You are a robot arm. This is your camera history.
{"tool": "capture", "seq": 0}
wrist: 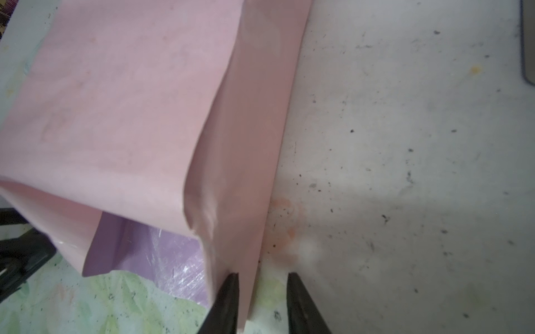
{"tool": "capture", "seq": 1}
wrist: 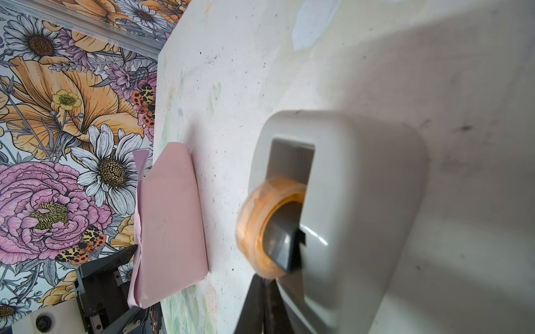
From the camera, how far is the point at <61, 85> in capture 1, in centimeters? Depth: 60.5 cm.
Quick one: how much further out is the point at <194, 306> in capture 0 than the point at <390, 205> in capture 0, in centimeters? 2.6 cm more distance.
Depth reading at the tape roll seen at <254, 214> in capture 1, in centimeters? It's roughly 7.3 cm from the lens.
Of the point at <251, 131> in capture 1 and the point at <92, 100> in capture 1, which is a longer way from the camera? Farther: the point at <92, 100> in capture 1
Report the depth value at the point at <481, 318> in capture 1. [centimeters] 6.4 cm.
